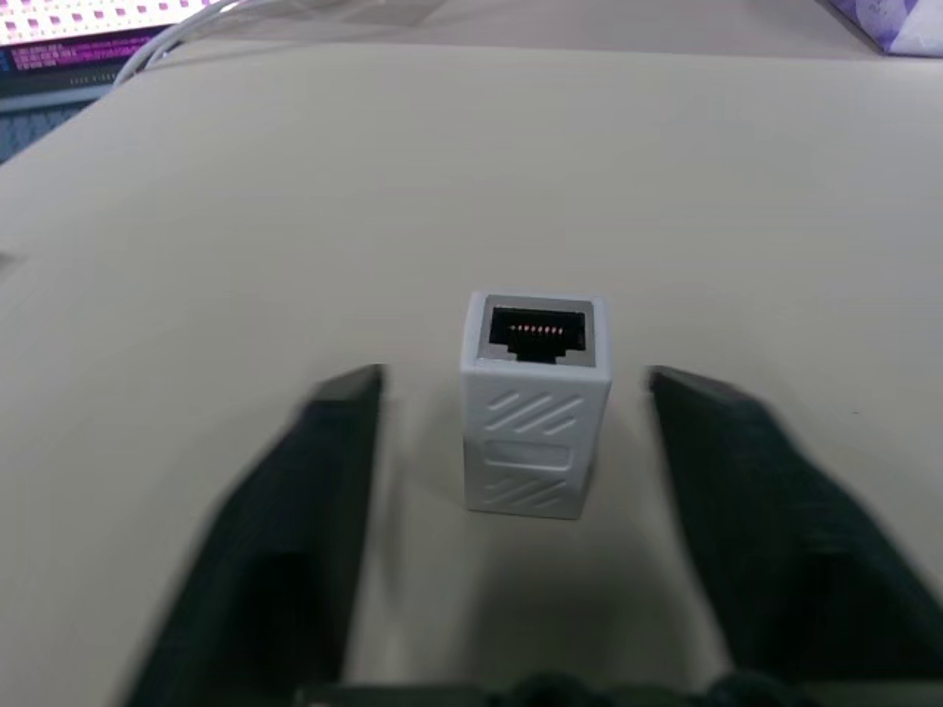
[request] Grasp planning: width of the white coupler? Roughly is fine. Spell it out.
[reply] Twenty-one millimetres
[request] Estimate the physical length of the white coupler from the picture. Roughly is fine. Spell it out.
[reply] Forty millimetres
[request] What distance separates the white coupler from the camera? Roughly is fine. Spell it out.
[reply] Eighty-nine millimetres
